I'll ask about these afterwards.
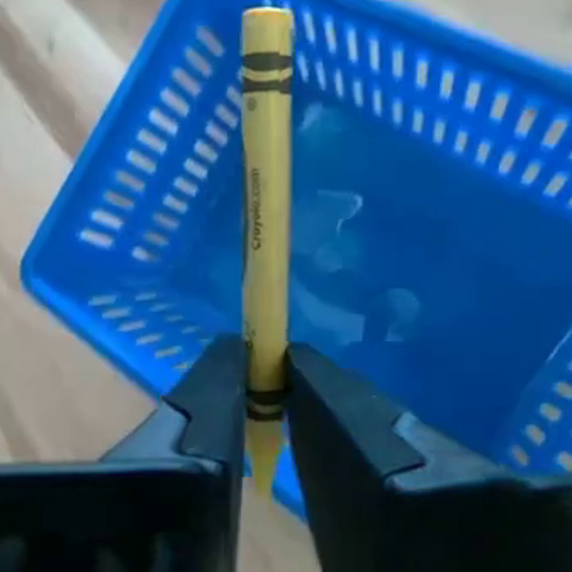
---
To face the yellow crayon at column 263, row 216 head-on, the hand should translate 3 mm to the left and 30 mm up.
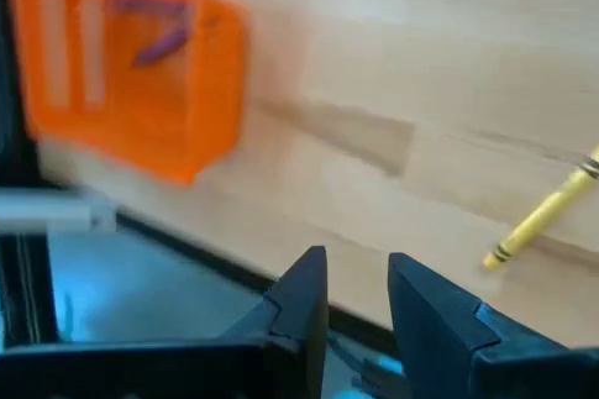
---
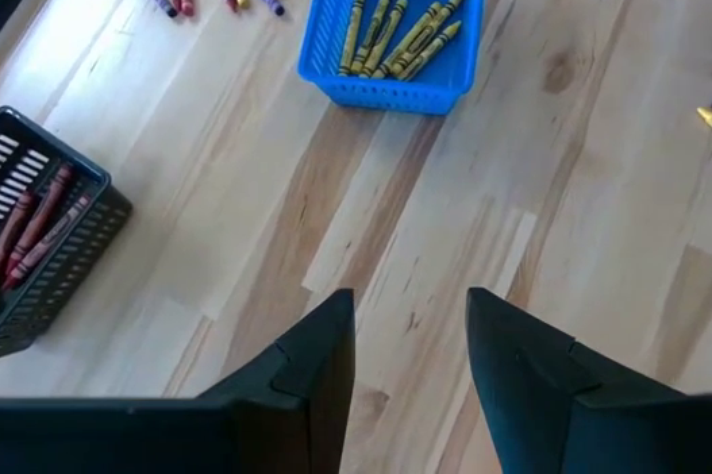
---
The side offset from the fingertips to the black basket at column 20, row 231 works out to 286 mm to the left.
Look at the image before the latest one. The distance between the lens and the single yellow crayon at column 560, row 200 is 198 mm.
